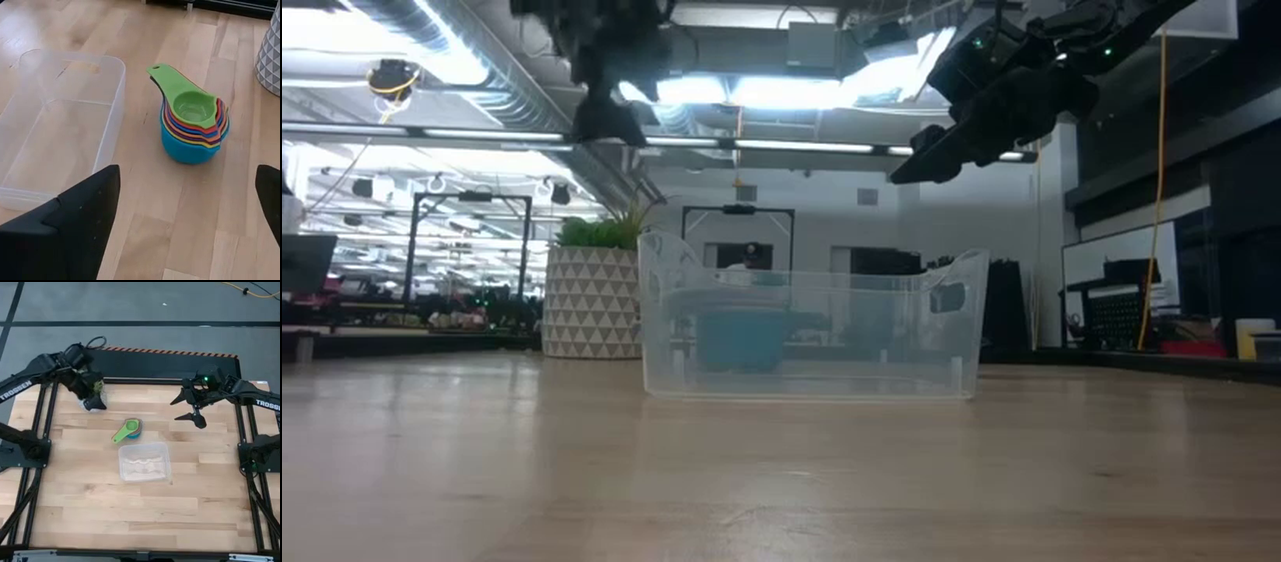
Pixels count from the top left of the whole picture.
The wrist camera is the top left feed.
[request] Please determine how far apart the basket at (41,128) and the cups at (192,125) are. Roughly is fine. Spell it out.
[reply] Two hundred nineteen millimetres.
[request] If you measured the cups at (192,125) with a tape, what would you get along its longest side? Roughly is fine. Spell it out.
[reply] One hundred fourteen millimetres.
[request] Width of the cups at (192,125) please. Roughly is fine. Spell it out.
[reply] Seventy-nine millimetres.
